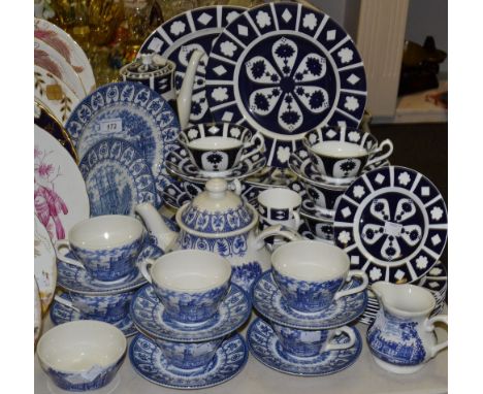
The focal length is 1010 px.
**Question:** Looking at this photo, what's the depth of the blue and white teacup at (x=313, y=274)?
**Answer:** 126.6 cm.

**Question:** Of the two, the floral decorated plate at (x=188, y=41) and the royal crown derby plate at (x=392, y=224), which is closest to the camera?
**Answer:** The royal crown derby plate.

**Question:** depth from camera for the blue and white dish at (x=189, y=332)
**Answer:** 119.0 cm.

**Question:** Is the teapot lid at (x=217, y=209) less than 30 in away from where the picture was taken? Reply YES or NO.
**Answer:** NO.

